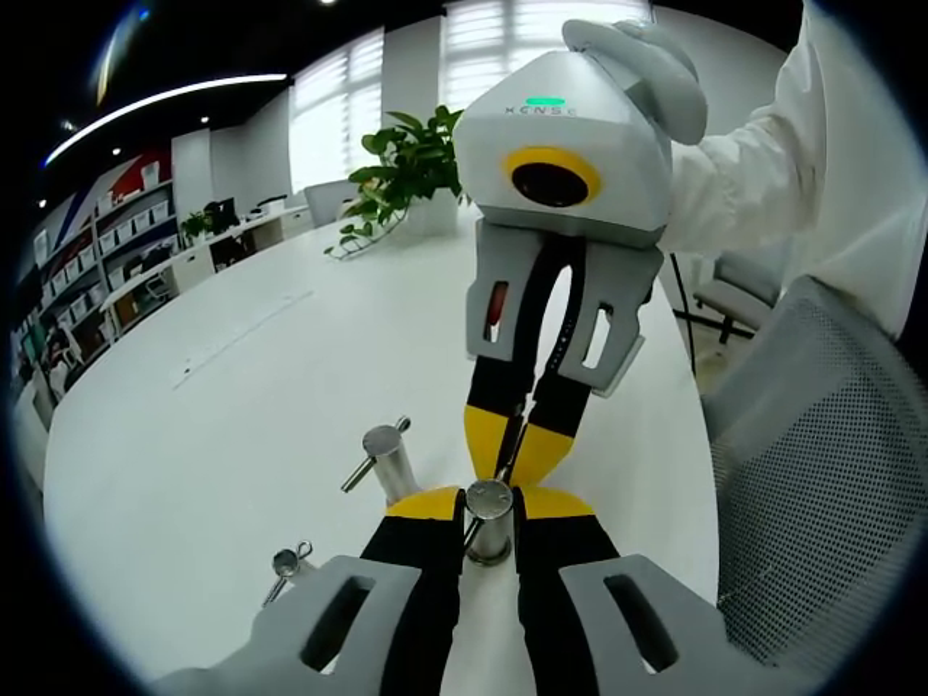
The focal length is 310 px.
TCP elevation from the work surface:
0.06 meters
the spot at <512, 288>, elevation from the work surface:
0.13 meters
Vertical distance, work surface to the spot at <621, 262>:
0.15 meters
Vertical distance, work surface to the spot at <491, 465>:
0.06 meters
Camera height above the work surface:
0.18 meters
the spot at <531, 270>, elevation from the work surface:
0.14 meters
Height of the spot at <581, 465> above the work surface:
0.00 meters
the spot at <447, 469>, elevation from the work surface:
0.00 meters
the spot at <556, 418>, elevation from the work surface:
0.09 meters
